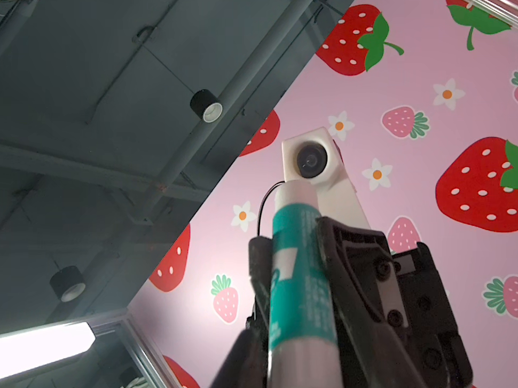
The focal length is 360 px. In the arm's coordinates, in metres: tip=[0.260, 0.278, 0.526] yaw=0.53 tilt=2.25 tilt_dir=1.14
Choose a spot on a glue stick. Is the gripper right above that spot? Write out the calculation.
Glue stick: at (299, 302)
Going straight down, the gripper lands at: (314, 349)
Gap right in the picture ≈ 0.005 m (measured parallel to the ground, though from here the point appears left of the landing spot)
Gap up in the picture ≈ 0.005 m
Picture right, in the arm's axes = (cos(yaw), sin(yaw)) = (cos(0.53), sin(0.53)) = (0.863, 0.506)
Picture up, in the arm's axes = (-sin(yaw), cos(yaw)) = (-0.506, 0.863)
Move = gap right × picture right + gap up × picture up = 0.005 × (0.863, 0.506) + 0.005 × (-0.506, 0.863) = (0.002, 0.007) m
Goal = tip + move = (0.260, 0.278) + (0.002, 0.007) = (0.262, 0.285) m
Distance to move = √(0.002² + 0.007²) = 0.007 m
Lined up (within 0.02 m)? 0.007 < 0.02, so yes
